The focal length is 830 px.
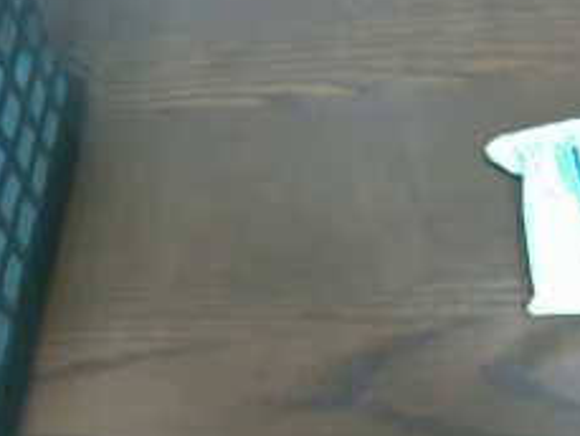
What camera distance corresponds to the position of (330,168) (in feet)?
1.693

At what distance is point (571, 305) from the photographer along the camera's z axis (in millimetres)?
413

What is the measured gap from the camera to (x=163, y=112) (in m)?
0.577

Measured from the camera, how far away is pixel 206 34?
2.023 feet

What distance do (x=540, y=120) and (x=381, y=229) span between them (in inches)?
4.93

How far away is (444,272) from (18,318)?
230 millimetres

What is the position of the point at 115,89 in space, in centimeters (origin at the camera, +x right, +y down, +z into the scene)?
(-11.8, -8.7, 60.0)

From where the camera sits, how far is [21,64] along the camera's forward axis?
1.566 feet

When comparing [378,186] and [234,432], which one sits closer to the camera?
[234,432]

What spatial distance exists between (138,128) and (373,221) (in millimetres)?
183

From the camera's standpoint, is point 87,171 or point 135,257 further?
point 87,171

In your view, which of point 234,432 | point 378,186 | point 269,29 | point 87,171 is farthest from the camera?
point 269,29

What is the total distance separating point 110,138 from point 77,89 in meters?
0.056

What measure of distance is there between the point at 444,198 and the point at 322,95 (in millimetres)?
121

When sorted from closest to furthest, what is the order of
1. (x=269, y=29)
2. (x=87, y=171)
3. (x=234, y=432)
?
(x=234, y=432) < (x=87, y=171) < (x=269, y=29)

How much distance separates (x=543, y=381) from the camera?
15.84 inches

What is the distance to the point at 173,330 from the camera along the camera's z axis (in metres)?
0.469

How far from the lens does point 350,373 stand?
1.407 ft

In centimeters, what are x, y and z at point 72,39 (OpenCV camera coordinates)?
(-15.6, -12.9, 64.4)

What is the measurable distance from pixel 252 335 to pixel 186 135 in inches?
6.43

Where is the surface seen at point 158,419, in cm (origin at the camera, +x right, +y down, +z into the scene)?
(-6.8, 10.6, 43.7)

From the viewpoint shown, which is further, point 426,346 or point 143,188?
point 143,188

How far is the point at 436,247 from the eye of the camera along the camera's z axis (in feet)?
1.526
